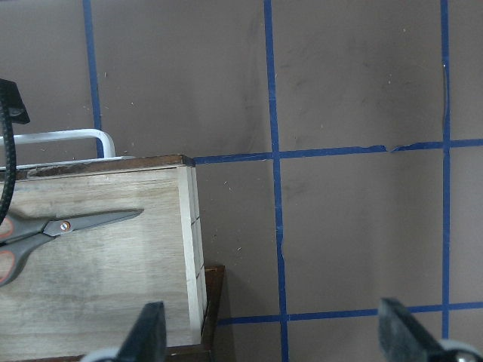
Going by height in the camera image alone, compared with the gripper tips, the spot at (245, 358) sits lower.
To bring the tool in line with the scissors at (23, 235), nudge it left.
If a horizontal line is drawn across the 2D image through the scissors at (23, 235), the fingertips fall below it.
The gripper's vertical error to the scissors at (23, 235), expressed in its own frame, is 0.8 inches down.
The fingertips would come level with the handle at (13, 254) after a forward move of 8.0 inches.
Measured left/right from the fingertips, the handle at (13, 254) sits 10.1 inches left.
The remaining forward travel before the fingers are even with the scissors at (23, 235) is 8.1 inches.
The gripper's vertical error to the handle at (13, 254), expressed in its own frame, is 1.6 inches down.
